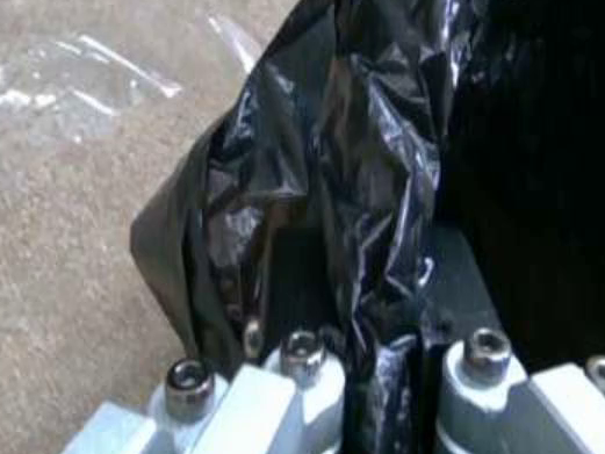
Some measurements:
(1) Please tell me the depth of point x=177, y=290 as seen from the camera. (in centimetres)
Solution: Approximately 14.9 centimetres
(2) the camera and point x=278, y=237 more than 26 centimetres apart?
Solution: No
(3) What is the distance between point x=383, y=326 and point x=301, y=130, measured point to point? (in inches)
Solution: Approximately 1.9 inches
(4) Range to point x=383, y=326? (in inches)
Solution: Approximately 4.1 inches
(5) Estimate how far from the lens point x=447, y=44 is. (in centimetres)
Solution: Approximately 12.3 centimetres
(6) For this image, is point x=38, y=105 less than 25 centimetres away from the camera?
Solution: No
